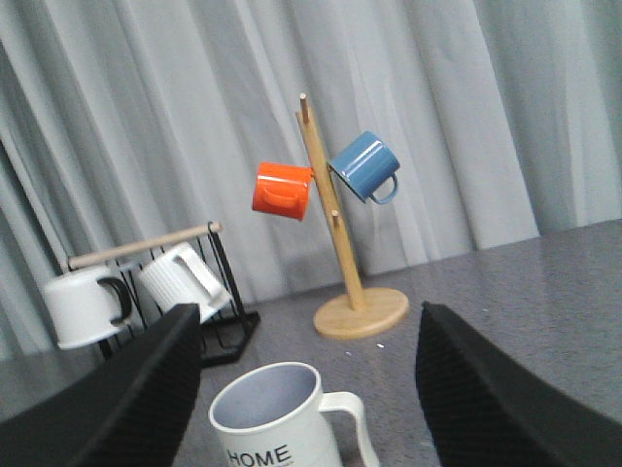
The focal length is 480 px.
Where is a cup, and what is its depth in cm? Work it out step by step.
Location: (365, 164)
Edge pixels: (350, 189), (391, 152)
Apparent size = sqrt((391 - 350)^2 + (189 - 152)^2) = 55 px
Real size: about 7.1 cm
Depth = focal length * real size / apparent size = 480 * 7.1 / 55 = 62.0 cm
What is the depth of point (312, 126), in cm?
61.5
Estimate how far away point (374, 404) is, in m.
0.464
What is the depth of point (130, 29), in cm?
75.2
